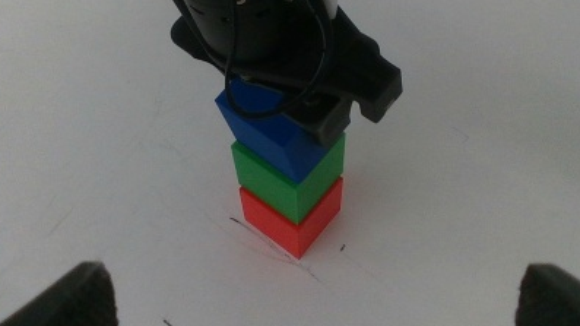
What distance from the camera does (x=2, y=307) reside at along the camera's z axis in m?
0.46

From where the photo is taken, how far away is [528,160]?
0.51 metres

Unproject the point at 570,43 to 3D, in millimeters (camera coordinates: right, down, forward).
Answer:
(240, -103, 566)

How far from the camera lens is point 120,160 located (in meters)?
0.51

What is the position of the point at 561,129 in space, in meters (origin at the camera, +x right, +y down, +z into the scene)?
(0.214, -0.027, 0.524)

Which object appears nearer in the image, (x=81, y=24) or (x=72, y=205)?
(x=72, y=205)

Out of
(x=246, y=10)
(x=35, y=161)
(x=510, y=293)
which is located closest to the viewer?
(x=246, y=10)

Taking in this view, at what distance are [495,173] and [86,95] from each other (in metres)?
0.33

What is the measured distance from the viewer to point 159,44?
566 mm

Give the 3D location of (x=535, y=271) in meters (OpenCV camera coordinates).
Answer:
(0.041, 0.018, 0.113)

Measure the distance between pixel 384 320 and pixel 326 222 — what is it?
0.08m

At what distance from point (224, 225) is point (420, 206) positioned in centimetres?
14.5

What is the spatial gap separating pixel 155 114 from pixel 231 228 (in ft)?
0.39

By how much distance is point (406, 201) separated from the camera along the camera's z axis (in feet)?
1.62

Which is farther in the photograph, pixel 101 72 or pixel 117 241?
pixel 101 72

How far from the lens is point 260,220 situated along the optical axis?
1.518 ft

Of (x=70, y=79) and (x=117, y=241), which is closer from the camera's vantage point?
(x=117, y=241)

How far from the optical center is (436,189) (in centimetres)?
50.0

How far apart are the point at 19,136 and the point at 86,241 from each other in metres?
0.11

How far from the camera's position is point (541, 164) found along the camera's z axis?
50.9 cm

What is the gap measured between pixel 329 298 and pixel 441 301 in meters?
0.08

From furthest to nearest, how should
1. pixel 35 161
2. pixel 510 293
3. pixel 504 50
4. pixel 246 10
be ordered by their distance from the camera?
pixel 504 50 > pixel 35 161 > pixel 510 293 > pixel 246 10

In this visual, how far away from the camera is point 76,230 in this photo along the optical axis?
488mm
